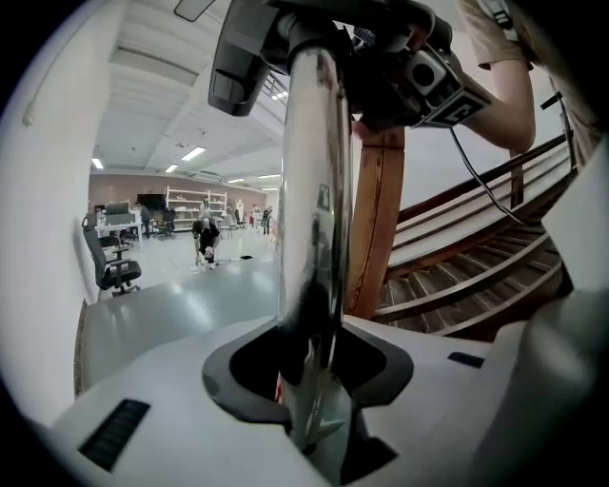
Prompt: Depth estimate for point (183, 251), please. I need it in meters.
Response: 3.110

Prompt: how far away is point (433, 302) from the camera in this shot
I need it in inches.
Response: 17.4

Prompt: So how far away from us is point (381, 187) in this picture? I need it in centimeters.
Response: 43.3

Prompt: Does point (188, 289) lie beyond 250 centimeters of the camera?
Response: no

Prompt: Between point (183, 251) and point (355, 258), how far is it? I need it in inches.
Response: 167.3

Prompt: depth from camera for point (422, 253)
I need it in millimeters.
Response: 468

